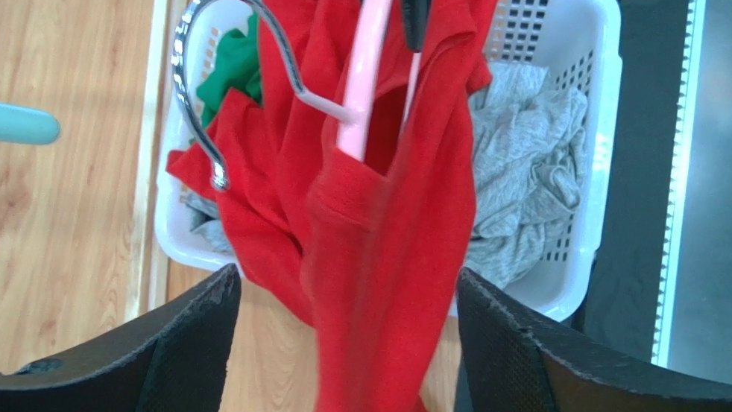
| extra camera distance the surface at x=159, y=4 compared to the surface at x=683, y=103 | 8.0 cm |
| depth order the surface at x=188, y=296 vs the wooden tabletop at x=12, y=203 - farther | the wooden tabletop at x=12, y=203 |
| the surface at x=188, y=135 distance from viewpoint | 41.9 cm |
| more remote of the surface at x=409, y=83 and the surface at x=310, y=402 | the surface at x=310, y=402 |
| the surface at x=271, y=97 observed depth | 36.9 cm |
